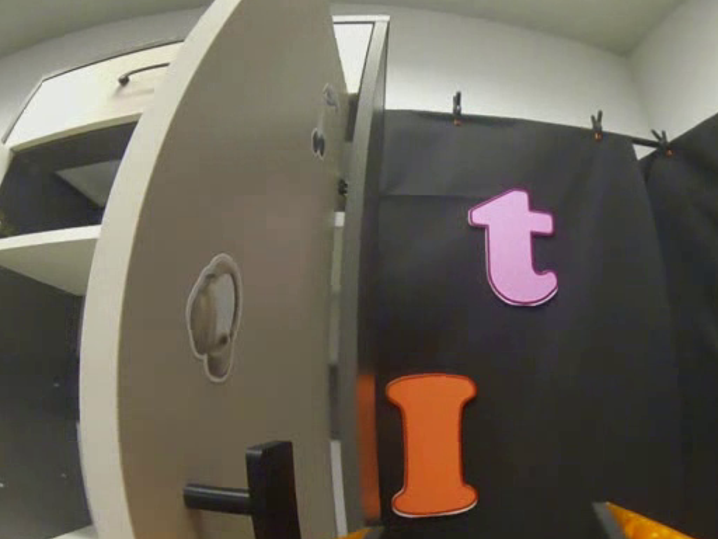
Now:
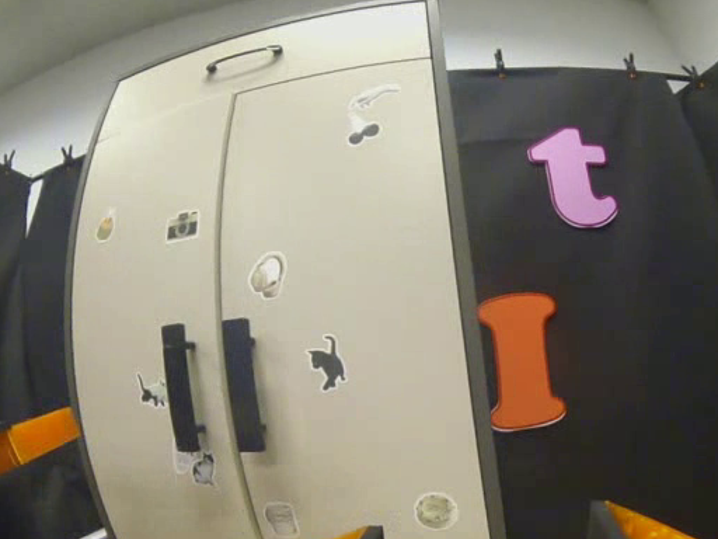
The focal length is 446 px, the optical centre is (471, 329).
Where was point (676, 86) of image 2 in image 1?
[642, 152]
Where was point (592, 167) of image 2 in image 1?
[536, 237]
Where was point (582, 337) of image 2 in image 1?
[502, 425]
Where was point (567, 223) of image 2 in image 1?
[500, 299]
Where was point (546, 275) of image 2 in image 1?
[470, 356]
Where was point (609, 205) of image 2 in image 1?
[549, 282]
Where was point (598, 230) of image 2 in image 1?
[533, 309]
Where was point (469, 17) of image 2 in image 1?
[435, 54]
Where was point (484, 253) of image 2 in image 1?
[400, 321]
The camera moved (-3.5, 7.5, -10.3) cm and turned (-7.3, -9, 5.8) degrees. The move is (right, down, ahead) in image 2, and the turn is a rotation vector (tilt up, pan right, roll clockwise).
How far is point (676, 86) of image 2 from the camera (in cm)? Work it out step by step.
Same point in image 1: (642, 152)
Lens distortion: too large to triangulate
Depth ≈ 113.6 cm
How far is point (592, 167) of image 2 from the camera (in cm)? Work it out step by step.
Same point in image 1: (536, 237)
Lens distortion: too large to triangulate
Depth ≈ 104.9 cm
